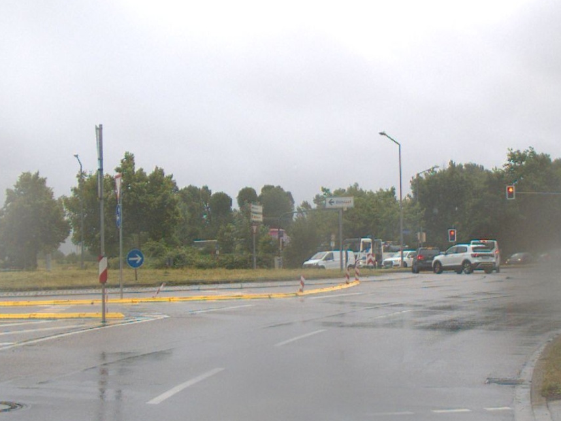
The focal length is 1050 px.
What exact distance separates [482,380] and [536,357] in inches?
95.3

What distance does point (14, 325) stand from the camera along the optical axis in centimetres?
1997

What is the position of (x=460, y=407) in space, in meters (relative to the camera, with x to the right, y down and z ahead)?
(1.72, 1.79, 10.00)

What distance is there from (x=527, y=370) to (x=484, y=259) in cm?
4625

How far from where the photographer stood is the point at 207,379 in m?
12.2

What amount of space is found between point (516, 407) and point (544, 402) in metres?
0.36

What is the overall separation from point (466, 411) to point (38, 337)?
31.1ft

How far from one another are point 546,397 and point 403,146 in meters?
35.0

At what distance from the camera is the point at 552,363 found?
1254cm

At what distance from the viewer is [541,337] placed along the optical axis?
1723cm

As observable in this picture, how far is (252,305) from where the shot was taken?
25.3m

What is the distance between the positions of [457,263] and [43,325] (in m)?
41.8

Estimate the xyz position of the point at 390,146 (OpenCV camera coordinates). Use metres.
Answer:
(4.76, -2.64, 45.80)

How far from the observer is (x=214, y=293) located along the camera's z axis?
31.1m

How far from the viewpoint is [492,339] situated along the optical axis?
55.3ft

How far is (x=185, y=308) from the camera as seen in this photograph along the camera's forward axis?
24.3 metres

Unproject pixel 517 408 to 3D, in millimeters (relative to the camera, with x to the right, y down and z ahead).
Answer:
(2297, 1829, 10146)

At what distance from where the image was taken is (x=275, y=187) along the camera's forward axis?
45827 millimetres
